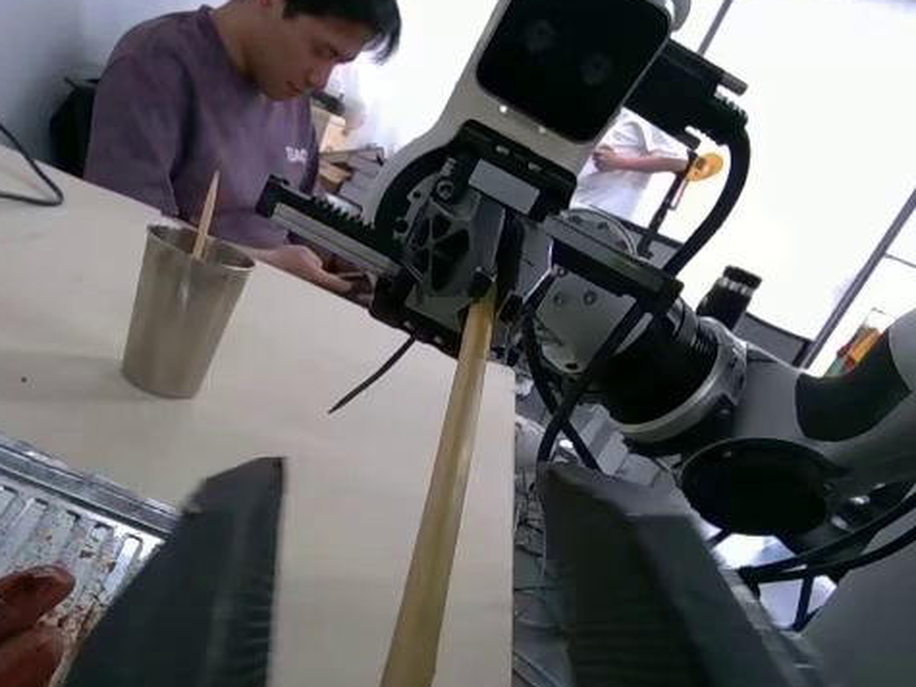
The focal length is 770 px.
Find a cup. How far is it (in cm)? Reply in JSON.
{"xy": [188, 296], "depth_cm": 42.5}
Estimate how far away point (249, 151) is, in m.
1.22
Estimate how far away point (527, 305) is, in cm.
22.5
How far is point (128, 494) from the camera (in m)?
0.32
